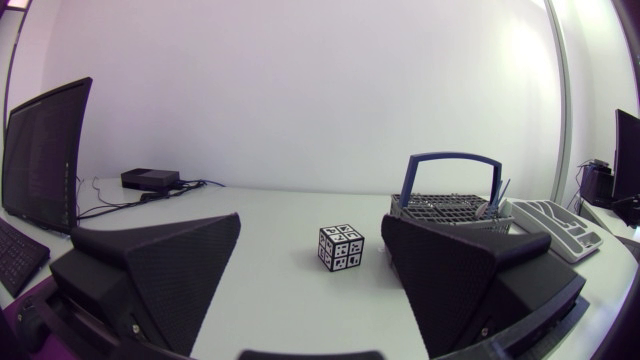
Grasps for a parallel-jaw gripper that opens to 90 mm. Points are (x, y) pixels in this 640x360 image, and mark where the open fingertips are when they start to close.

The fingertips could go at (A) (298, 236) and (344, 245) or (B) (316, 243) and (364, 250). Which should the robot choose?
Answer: B

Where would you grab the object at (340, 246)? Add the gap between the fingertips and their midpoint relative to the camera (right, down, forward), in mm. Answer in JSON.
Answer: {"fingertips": [[315, 244], [364, 250]], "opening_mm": 90, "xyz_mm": [53, 153, 386]}

